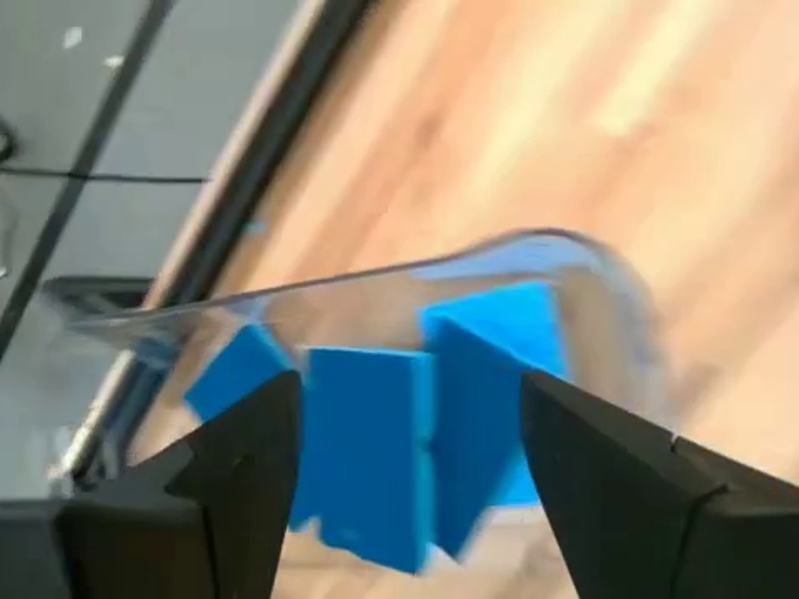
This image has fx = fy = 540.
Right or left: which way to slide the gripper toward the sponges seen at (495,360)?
Right

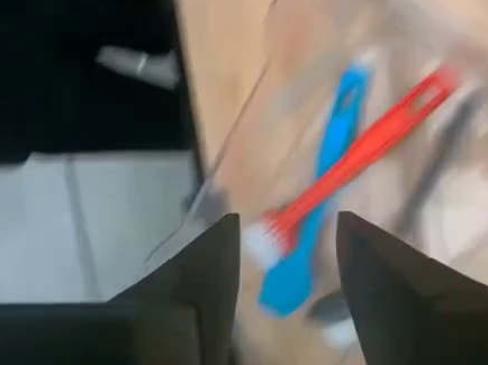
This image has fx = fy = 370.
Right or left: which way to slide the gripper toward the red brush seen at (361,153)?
Right

